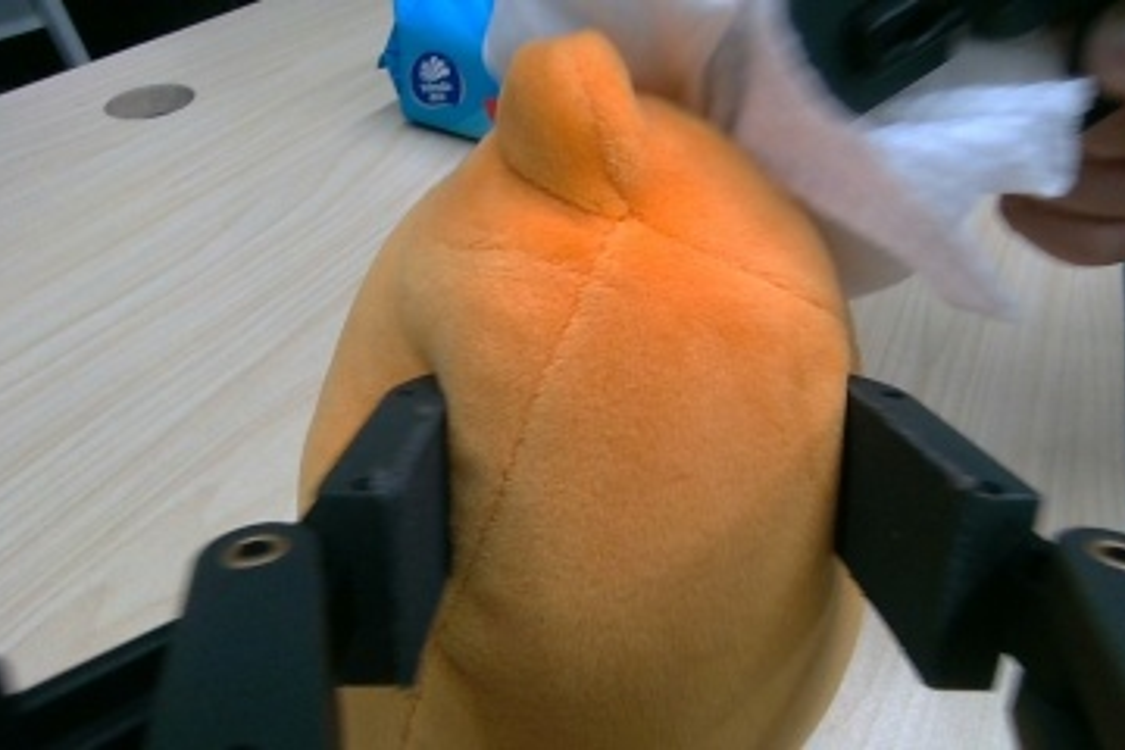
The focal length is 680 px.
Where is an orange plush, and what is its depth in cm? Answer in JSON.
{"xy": [607, 423], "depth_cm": 8.3}
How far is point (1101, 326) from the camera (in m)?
0.273
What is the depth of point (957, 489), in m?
0.069
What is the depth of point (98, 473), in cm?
21.7
